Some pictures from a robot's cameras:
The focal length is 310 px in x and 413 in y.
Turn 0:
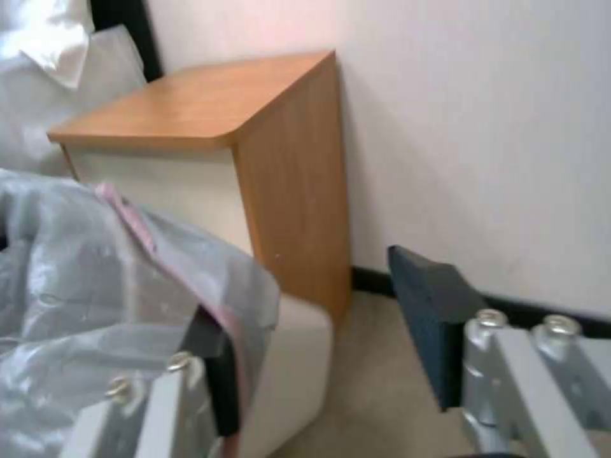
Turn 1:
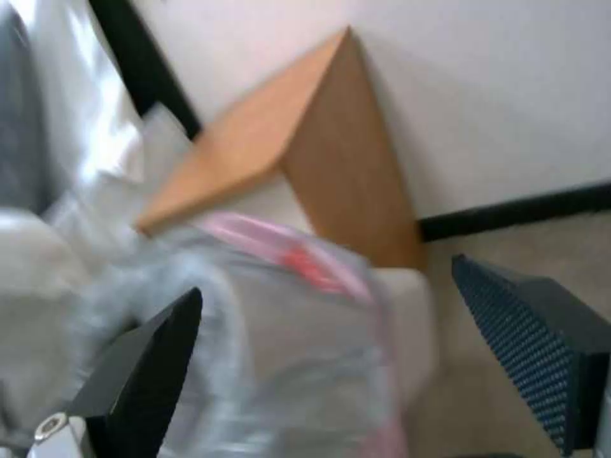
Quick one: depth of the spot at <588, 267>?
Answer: 56.3 centimetres
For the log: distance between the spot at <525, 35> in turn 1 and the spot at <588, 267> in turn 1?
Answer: 34.0 centimetres
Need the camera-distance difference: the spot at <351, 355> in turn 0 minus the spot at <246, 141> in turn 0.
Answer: 32.3 centimetres
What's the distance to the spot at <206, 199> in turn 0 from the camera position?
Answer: 41.4 centimetres
